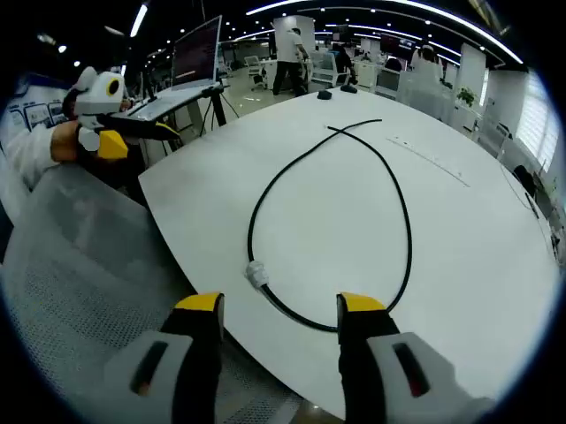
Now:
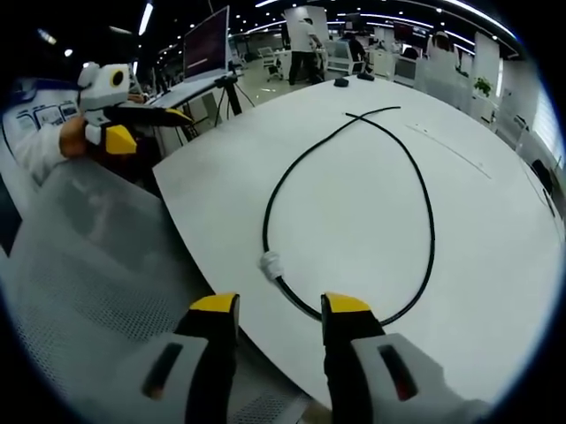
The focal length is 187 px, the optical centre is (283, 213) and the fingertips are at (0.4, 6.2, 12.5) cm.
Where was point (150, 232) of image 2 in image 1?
[136, 241]
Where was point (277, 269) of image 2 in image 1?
[262, 278]
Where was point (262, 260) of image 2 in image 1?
[247, 269]
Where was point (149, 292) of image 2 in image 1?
[137, 299]
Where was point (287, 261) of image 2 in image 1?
[272, 270]
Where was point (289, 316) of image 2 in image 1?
[276, 322]
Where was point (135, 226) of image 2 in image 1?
[122, 234]
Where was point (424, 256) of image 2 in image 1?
[401, 265]
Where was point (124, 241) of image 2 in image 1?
[111, 249]
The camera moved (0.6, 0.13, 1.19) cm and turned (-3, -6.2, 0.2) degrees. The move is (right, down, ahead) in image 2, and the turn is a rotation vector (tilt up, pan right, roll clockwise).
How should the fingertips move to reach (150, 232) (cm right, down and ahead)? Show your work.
Match in image 1: (136, 241)
Lens distortion: too large to triangulate
Depth by eye: about 25.0 cm
Right of the camera: about -21.7 cm
Down from the camera: about 3.1 cm
From the fingertips = (right, down, depth) - fingertips = (-21.7, 3.1, 25.0) - (0.4, 6.2, 12.5) = (-22.1, -3.1, 12.5) cm
Between the fingers? no
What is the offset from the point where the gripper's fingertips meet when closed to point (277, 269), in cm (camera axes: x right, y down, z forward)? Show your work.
Match in image 1: (262, 278)
Lens distortion: small
Corrected for the turn = (262, 278) rotated by (3, 6.2, -0.2) degrees = (283, 267)
Parallax in x = 283 - 277 = 6 px, too small to triangulate
Depth by eye: about 21.0 cm
Right of the camera: about -0.7 cm
Down from the camera: about 6.5 cm
From the fingertips = (right, down, depth) - fingertips = (-0.7, 6.5, 21.0) - (0.4, 6.2, 12.5) = (-1.1, 0.3, 8.5) cm
Between the fingers? no
